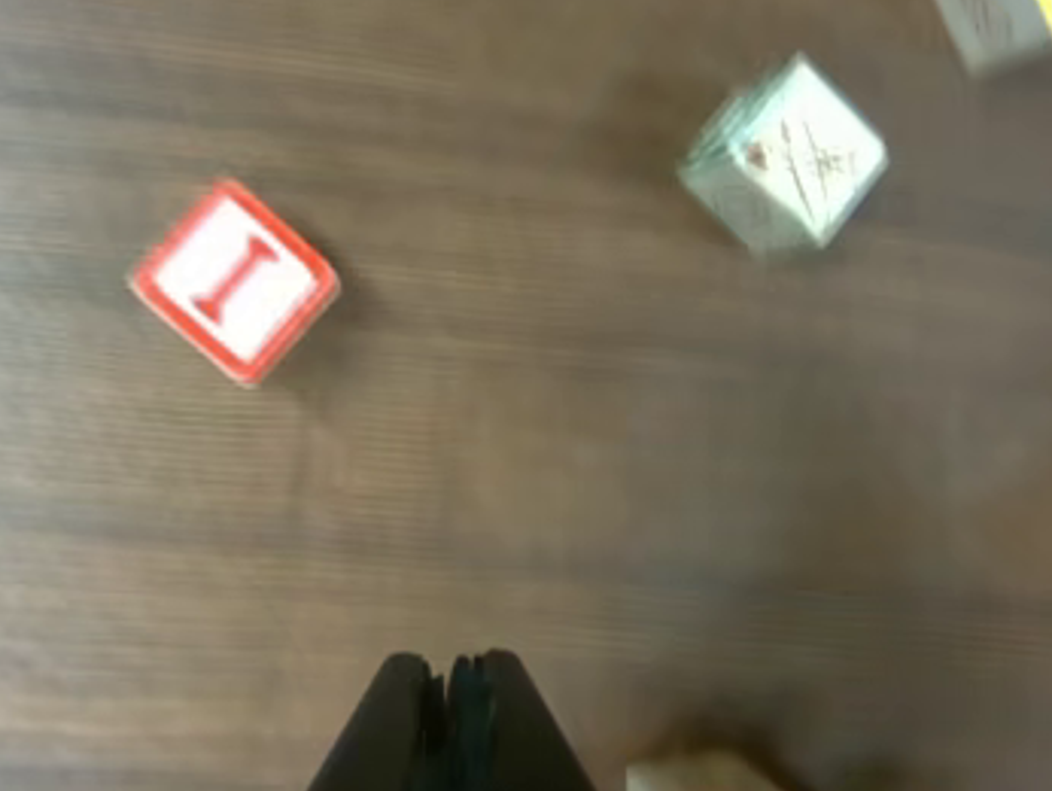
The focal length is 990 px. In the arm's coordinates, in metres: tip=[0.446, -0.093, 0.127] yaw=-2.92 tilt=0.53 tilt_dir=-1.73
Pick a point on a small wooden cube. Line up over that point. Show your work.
Small wooden cube: at (792, 156)
Where the gripper would land: (327, 515)
Offset right in the picture ≈ 0.102 m
Offset up in the picture ≈ 0.083 m
Picture right, in the arm's axes = (cos(yaw), sin(yaw)) = (cos(-2.92), sin(-2.92)) = (-0.976, -0.220)
Picture up, in the arm's axes = (-sin(yaw), cos(yaw)) = (0.220, -0.976)
Move = offset right × picture right + offset up × picture up = 0.102 × (-0.976, -0.220) + 0.083 × (0.220, -0.976) = (-0.081, -0.103) m
New position = tip + move = (0.446, -0.093) + (-0.081, -0.103) = (0.365, -0.196) m
Distance to move = √((-0.081)² + (-0.103)²) = 0.131 m
Already lined up (within 0.02 m)? 0.131 ≥ 0.02, so no
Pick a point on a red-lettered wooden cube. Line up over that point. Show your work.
Red-lettered wooden cube: at (235, 281)
Where the gripper would land: (327, 515)
Offset right in the picture ≈ -0.021 m
Offset up in the picture ≈ 0.051 m
Picture right, in the arm's axes = (cos(yaw), sin(yaw)) = (cos(-2.92), sin(-2.92)) = (-0.976, -0.220)
Picture up, in the arm's axes = (-sin(yaw), cos(yaw)) = (0.220, -0.976)
Move = offset right × picture right + offset up × picture up = -0.021 × (-0.976, -0.220) + 0.051 × (0.220, -0.976) = (0.032, -0.045) m
New position = tip + move = (0.446, -0.093) + (0.032, -0.045) = (0.478, -0.138) m
Distance to move = √(0.032² + (-0.045)²) = 0.055 m
Already lined up (within 0.02 m)? 0.055 ≥ 0.02, so no
